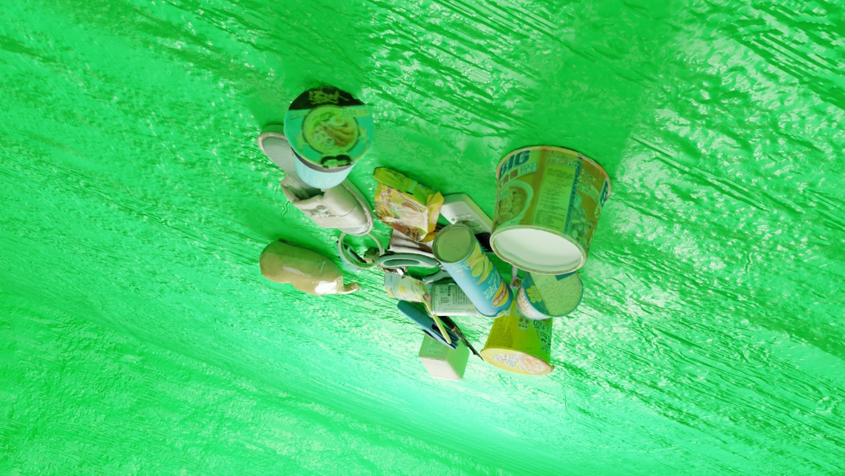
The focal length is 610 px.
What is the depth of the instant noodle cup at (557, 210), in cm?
77.6
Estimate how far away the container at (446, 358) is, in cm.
146.4
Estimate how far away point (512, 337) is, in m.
1.127
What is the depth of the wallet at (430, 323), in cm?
131.8
